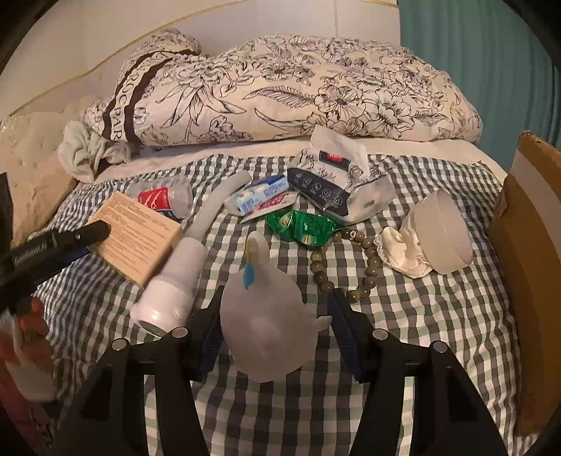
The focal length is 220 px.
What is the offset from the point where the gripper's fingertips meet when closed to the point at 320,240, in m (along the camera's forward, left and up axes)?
(0.058, -0.034, 0.032)

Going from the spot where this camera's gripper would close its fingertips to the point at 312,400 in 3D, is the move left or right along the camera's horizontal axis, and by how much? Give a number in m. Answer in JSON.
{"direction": "right", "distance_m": 0.021}

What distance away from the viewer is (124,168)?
48.2 centimetres

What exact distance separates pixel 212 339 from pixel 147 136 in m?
0.483

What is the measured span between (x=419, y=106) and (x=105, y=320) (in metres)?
0.663

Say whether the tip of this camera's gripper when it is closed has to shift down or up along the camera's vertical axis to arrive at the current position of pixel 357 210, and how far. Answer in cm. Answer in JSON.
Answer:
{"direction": "up", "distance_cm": 6.1}

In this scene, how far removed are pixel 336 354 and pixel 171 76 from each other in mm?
558

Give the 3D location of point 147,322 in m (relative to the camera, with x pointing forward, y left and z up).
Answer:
(0.128, 0.098, -0.064)

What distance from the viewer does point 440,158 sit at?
1.099 ft

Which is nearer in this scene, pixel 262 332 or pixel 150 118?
pixel 262 332

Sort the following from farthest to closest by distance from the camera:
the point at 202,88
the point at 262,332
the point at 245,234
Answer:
the point at 202,88 → the point at 245,234 → the point at 262,332

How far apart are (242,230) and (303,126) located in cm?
25.3

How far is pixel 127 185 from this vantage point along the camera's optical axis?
35.9 centimetres

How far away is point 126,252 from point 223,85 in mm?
364

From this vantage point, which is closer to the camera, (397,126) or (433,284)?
(433,284)

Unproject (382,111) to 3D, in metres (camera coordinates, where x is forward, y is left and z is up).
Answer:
(0.355, -0.208, 0.253)

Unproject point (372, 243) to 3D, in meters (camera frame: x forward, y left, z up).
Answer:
(0.206, -0.094, -0.008)

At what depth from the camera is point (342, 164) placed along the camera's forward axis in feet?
0.736

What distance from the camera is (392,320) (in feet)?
0.481

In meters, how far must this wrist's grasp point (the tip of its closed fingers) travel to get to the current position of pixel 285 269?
0.069

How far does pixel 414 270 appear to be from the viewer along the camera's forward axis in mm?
169

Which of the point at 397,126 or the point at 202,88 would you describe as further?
the point at 397,126

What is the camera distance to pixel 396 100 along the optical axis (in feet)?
1.139

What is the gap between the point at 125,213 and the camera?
0.175 meters

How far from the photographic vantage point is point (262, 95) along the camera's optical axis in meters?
0.342

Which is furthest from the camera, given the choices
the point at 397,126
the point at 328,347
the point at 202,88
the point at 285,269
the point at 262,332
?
the point at 397,126

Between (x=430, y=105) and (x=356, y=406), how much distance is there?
22.82 inches
